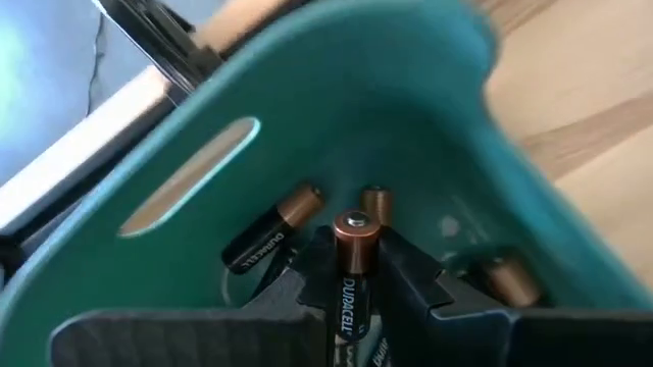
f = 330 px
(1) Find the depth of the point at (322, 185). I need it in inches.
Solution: approximately 5.4 inches
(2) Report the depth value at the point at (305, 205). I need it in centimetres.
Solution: approximately 13.2 centimetres
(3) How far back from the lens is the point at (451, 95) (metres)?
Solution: approximately 0.080 metres
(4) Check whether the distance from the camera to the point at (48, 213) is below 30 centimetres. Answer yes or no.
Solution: yes
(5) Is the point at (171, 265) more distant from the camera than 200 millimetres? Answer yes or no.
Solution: no
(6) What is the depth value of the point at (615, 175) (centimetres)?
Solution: approximately 12.5 centimetres
